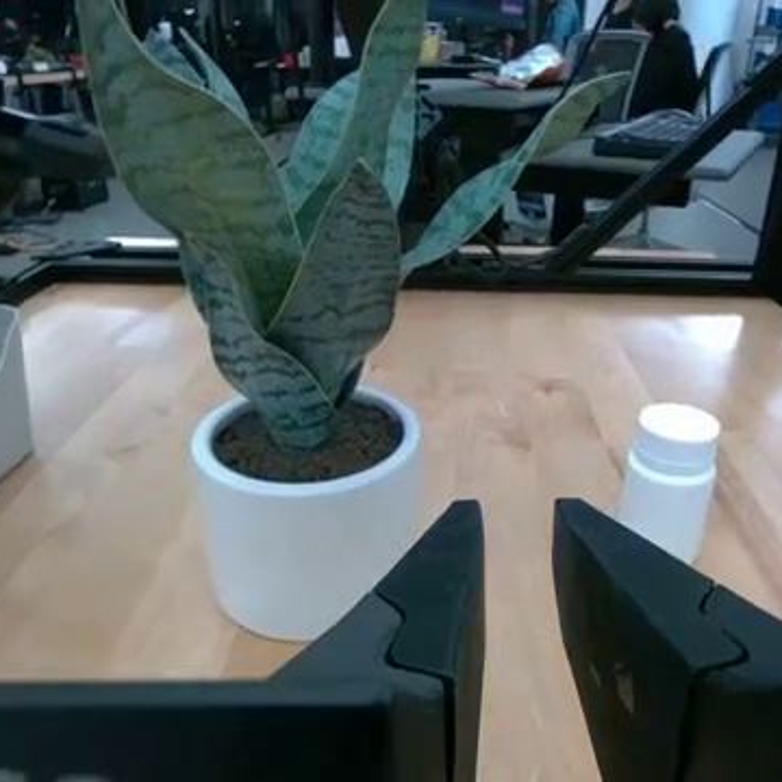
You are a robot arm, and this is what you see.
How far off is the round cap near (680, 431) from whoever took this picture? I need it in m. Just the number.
0.307
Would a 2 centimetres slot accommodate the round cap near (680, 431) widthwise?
No
